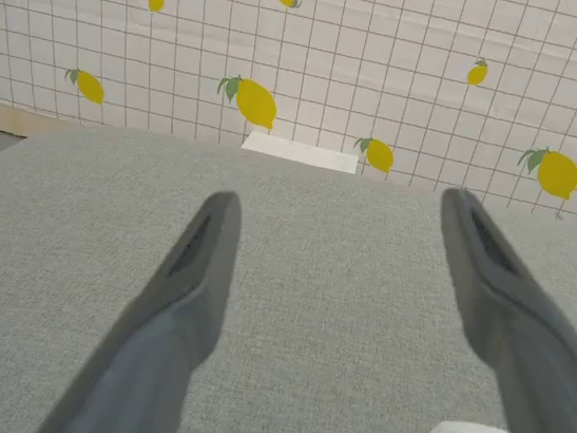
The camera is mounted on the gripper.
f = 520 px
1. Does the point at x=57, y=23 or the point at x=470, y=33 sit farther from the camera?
point at x=57, y=23
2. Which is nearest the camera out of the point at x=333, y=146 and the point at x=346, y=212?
point at x=346, y=212
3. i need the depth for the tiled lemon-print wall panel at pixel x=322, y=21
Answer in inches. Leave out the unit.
34.5
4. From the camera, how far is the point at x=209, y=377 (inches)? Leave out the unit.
10.7
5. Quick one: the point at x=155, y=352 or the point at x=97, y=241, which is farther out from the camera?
point at x=97, y=241
